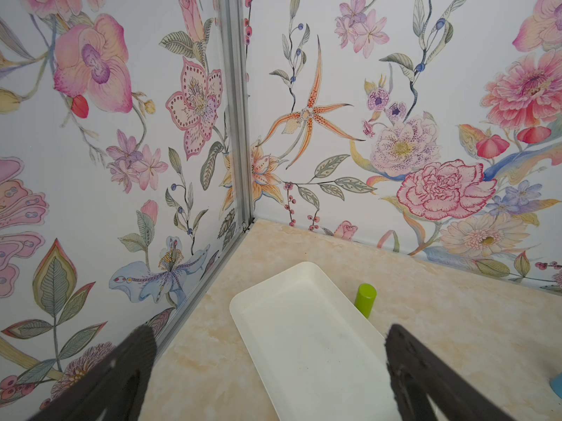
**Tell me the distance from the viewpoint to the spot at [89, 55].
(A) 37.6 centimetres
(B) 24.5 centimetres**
(B)

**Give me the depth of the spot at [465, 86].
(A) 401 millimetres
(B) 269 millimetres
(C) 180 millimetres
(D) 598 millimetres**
(A)

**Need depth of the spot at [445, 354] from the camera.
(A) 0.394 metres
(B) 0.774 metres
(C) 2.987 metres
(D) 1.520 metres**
(A)

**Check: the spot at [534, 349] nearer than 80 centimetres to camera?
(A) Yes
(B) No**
(A)

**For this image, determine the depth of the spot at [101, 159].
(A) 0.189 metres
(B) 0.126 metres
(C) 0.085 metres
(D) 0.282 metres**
(D)

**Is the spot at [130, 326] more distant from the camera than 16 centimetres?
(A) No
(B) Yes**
(B)

